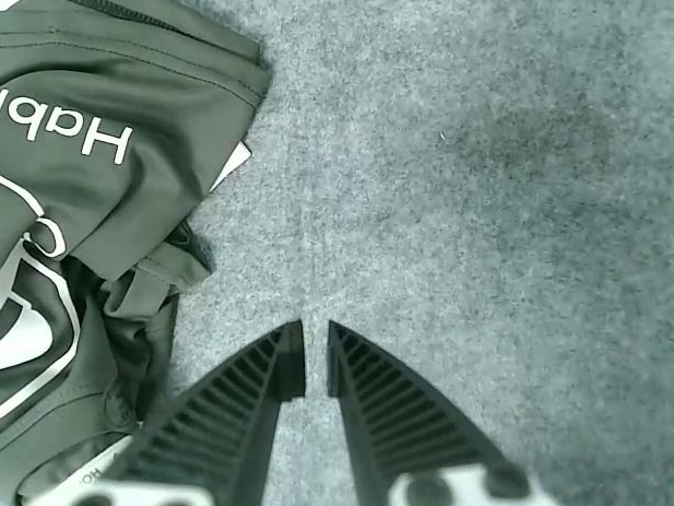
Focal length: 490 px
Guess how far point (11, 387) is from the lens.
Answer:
231 mm.
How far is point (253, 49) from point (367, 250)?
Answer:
I'd say 113 mm.
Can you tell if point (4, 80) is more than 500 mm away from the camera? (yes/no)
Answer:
no
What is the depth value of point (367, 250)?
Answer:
Somewhere near 248 mm.
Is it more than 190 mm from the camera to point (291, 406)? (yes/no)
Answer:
yes
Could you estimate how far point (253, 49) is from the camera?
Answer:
240 mm from the camera.
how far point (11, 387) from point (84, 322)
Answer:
That's roughly 43 mm.
